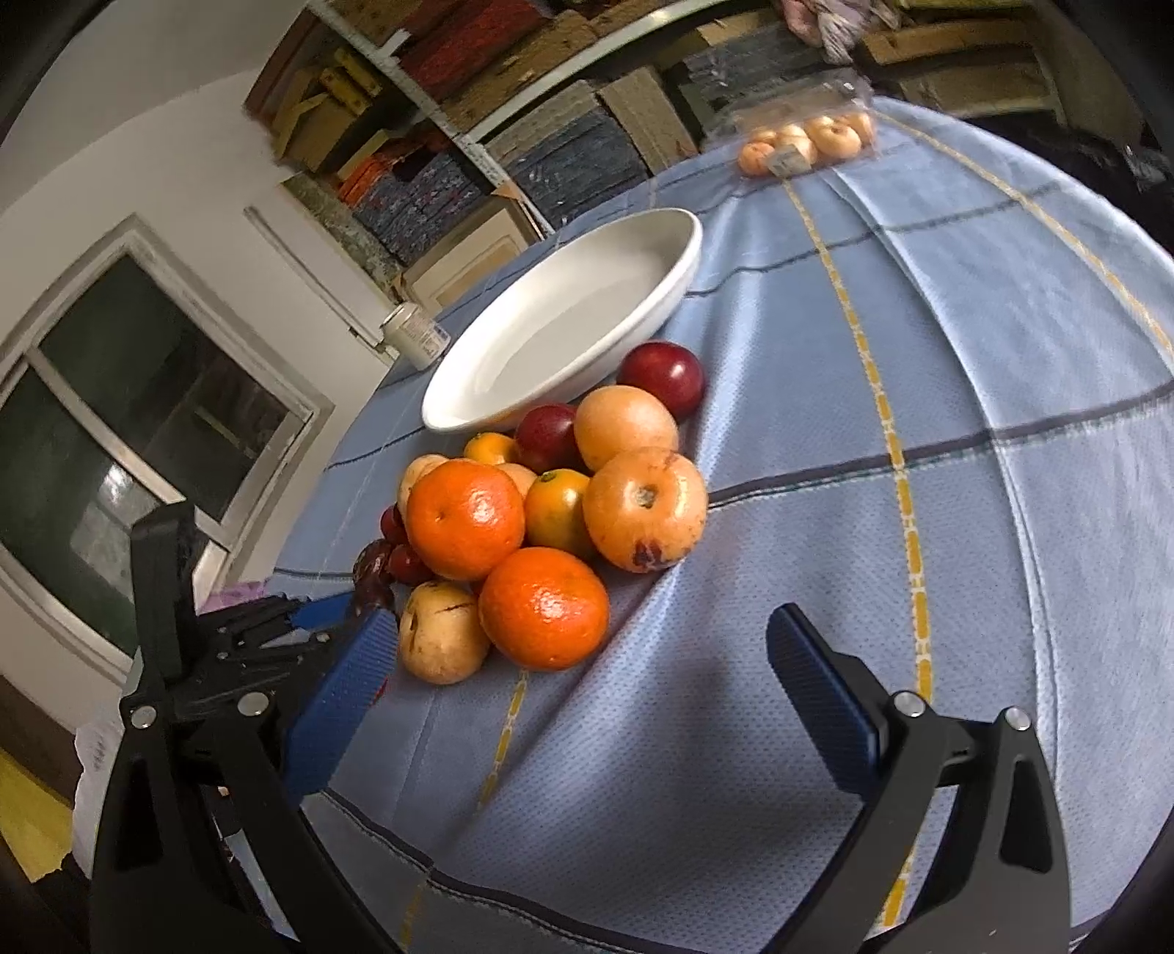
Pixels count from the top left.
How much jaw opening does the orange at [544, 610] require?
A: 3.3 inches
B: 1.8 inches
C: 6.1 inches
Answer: B
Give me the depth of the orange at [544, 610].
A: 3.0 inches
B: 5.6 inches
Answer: B
